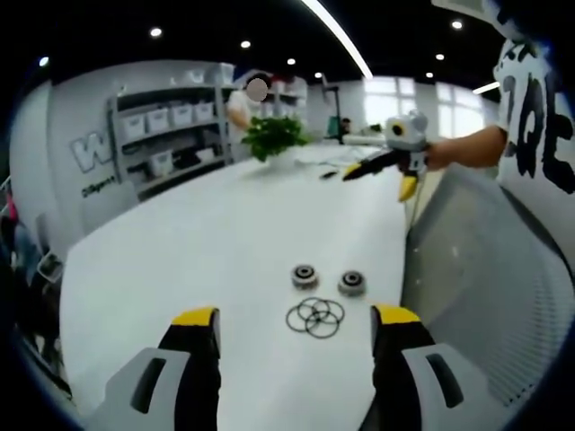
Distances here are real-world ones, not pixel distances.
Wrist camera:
[INFO] d(pixel <200, 83>, pixel <183, 100>): 0.49 m
[INFO] pixel <229, 237> observed depth: 0.43 m
[INFO] measured depth of pixel <183, 100>: 2.03 m
[INFO] camera depth of pixel <306, 264>: 0.33 m
[INFO] pixel <200, 83> distance from viewpoint: 1.76 m
[INFO] farther from lens, pixel <332, 267> or pixel <159, 151>: pixel <159, 151>
